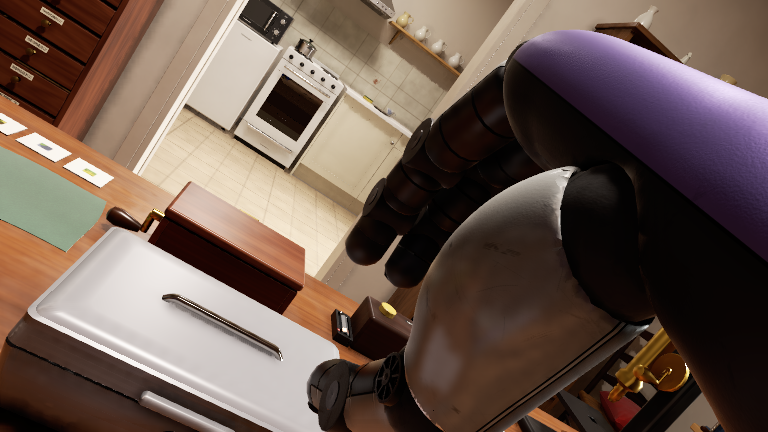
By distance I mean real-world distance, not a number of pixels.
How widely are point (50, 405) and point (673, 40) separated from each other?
267.4 cm

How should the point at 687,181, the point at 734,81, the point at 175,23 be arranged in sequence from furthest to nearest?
the point at 734,81
the point at 175,23
the point at 687,181

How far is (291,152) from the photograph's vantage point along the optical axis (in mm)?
4662

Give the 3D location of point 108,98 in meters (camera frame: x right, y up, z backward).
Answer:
(-1.108, 0.472, -2.153)

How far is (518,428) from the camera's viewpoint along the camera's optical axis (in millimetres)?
888

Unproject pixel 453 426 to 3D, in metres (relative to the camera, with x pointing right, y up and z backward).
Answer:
(0.020, -0.061, -0.156)

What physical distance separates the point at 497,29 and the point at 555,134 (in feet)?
7.73

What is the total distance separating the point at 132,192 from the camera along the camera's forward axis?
0.74 metres

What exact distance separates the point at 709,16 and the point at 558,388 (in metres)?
2.77

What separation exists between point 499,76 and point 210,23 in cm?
213.6

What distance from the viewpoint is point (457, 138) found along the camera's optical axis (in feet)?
0.80

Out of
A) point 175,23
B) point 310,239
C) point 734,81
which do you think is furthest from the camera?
point 310,239

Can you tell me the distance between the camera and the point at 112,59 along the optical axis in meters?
1.90

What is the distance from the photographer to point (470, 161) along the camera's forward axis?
25.6 cm

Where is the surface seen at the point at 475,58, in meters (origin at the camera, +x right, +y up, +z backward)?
(0.405, 0.697, -2.371)

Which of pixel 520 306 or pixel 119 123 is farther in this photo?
pixel 119 123

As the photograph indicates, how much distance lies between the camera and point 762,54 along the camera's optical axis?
2.45 metres

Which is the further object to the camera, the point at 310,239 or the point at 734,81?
the point at 310,239

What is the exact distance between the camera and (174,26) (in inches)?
82.68

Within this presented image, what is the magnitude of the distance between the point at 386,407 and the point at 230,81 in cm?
458.6

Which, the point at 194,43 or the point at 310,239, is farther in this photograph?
the point at 310,239

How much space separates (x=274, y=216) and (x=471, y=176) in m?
3.35

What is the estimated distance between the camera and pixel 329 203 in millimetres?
4775
